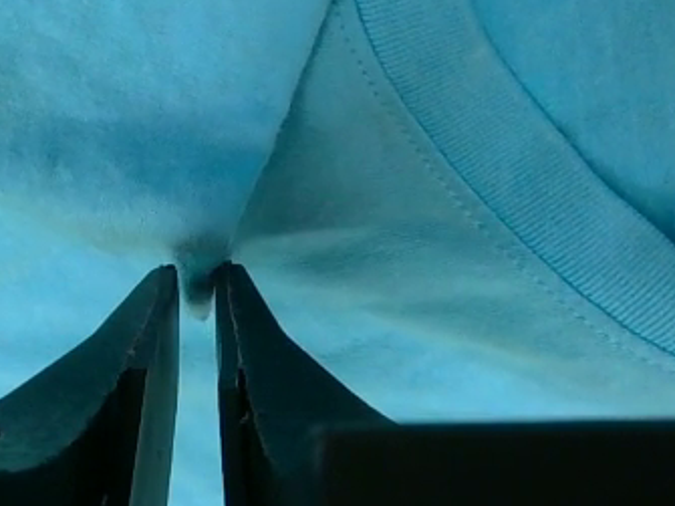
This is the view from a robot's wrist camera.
Query: How far are the spot at pixel (514,259) and the spot at pixel (182,103) from each other?
[A] 12 cm [B] 3 cm [C] 6 cm [D] 1 cm
Result: [C] 6 cm
Query: In terms of distance from the camera, does the spot at pixel (15,45) exceed the spot at pixel (581,369)?
[A] No [B] Yes
Result: [A] No
Query: Estimate the true distance between the spot at pixel (299,414) and the spot at pixel (212,148).
[A] 6 cm [B] 2 cm [C] 4 cm
Result: [A] 6 cm
